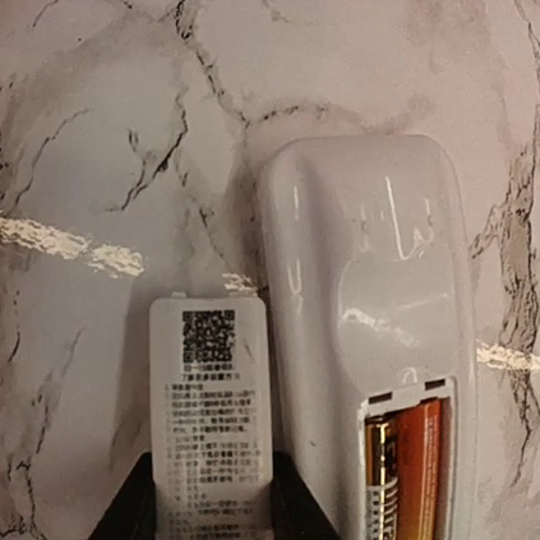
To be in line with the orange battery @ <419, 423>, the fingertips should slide 44 mm to the right.
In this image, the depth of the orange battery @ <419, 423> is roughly 80 mm.
